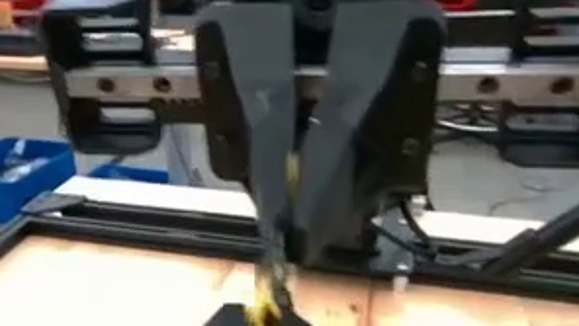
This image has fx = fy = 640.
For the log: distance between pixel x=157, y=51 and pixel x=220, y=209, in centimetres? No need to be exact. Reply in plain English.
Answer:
As the crow flies, pixel x=157, y=51 to pixel x=220, y=209 is 58 centimetres.
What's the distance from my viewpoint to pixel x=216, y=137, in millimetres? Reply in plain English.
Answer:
The depth of pixel x=216, y=137 is 204 millimetres.
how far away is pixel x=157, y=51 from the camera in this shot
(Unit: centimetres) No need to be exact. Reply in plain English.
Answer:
Measured from the camera, pixel x=157, y=51 is 22 centimetres away.
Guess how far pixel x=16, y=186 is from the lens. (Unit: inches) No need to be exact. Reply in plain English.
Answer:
Relative to the camera, pixel x=16, y=186 sits at a depth of 98 inches.
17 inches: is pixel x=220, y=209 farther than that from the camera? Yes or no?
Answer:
Yes.
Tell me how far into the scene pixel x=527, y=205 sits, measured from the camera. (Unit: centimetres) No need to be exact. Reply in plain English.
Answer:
From the viewpoint of this photo, pixel x=527, y=205 is 300 centimetres away.
